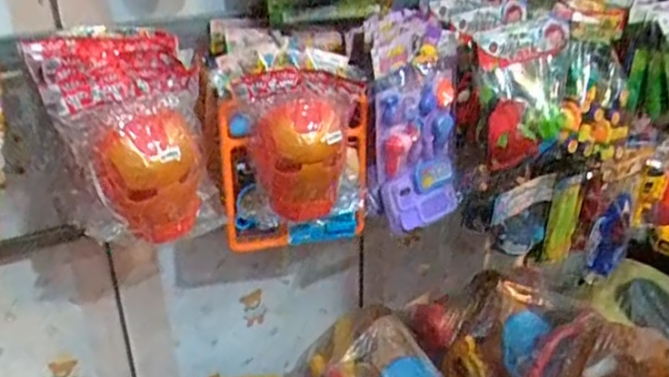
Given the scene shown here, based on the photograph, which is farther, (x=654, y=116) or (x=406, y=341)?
(x=406, y=341)

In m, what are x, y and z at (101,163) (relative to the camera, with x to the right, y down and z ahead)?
(-0.336, -0.036, 0.880)

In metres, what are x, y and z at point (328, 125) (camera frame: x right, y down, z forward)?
(-0.010, -0.106, 1.027)

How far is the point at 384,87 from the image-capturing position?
3.629ft

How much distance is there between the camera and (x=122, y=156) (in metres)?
0.873

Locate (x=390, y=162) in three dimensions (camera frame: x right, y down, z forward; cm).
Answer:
(10.5, -4.9, 115.0)

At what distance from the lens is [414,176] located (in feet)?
3.865

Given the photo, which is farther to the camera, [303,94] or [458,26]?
[458,26]

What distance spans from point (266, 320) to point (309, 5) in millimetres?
831

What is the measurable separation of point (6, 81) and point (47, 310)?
51.4 centimetres

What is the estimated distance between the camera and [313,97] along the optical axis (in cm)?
100.7

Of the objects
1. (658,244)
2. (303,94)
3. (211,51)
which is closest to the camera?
(303,94)

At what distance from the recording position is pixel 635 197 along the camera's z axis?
1.464 metres

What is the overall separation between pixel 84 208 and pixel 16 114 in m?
0.286

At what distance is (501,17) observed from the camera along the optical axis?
120.6 centimetres

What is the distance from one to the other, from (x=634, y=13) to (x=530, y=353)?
865 millimetres

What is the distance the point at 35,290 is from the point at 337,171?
0.705 metres

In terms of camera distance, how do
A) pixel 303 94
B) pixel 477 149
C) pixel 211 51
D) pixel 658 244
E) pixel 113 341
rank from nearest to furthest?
pixel 303 94 < pixel 211 51 < pixel 477 149 < pixel 113 341 < pixel 658 244

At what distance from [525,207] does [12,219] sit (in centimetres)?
106.5

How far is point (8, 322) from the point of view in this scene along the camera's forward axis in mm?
1275

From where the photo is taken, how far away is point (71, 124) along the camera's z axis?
0.861 metres

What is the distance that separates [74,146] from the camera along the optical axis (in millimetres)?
877

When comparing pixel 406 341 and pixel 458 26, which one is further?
pixel 406 341
